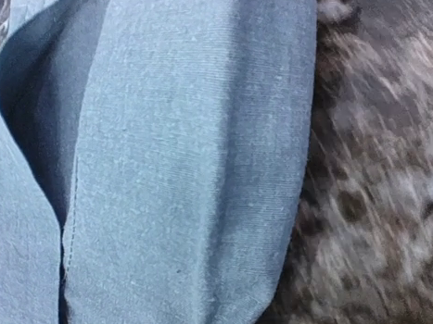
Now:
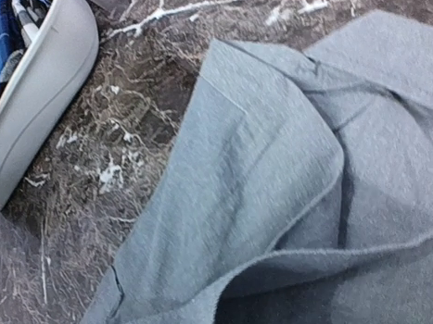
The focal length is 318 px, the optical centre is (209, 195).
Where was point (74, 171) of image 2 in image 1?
out of view
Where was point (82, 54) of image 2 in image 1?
out of view
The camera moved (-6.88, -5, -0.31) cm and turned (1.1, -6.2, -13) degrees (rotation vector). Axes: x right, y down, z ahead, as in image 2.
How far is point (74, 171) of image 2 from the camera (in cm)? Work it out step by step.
In image 1: out of view, so can't triangulate
Depth ≈ 27.8 cm
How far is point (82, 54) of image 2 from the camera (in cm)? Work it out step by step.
In image 1: out of view, so can't triangulate
Depth ≈ 28.6 cm
